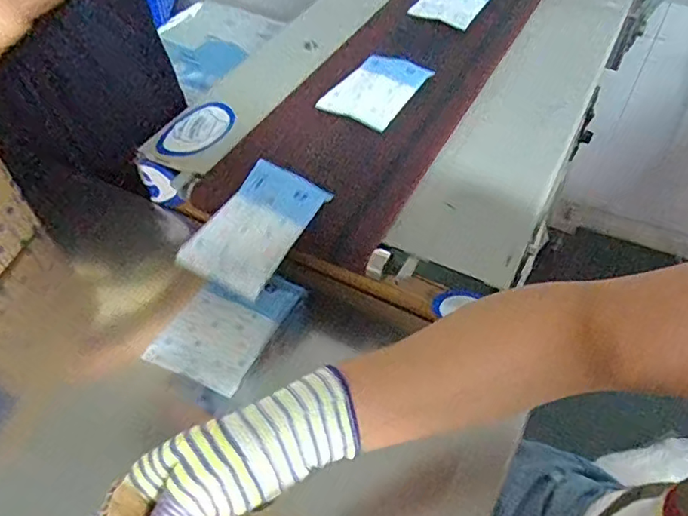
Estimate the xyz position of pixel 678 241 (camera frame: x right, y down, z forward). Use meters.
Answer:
(0.990, -0.050, 1.570)

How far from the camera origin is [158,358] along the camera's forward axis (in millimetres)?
488

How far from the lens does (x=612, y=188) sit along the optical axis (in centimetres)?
169.2

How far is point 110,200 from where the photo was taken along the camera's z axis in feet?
2.494

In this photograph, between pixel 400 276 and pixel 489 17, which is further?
pixel 489 17

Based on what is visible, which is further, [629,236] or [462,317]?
[629,236]

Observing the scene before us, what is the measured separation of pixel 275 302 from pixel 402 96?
0.944ft

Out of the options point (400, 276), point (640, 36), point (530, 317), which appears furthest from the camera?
point (640, 36)

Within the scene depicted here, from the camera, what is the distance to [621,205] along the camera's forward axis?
1.728 meters

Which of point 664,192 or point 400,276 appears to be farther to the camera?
point 664,192

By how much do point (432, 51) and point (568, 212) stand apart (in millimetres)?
728

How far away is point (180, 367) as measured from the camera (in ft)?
1.577

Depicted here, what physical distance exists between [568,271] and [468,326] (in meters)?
1.347

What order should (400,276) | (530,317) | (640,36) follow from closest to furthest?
(530,317) < (400,276) < (640,36)

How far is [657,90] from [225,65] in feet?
3.484

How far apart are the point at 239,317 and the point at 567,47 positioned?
1.291 meters

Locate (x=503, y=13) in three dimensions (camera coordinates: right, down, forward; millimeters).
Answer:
(293, -447, 996)

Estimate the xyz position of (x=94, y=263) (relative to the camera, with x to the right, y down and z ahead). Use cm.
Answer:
(-35.3, 0.9, 80.2)

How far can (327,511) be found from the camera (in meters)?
0.540

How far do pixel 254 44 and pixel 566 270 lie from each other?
1.041m

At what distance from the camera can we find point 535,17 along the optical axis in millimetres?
1384

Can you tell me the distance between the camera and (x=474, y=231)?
1.765 ft

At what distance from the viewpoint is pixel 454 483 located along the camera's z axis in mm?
537
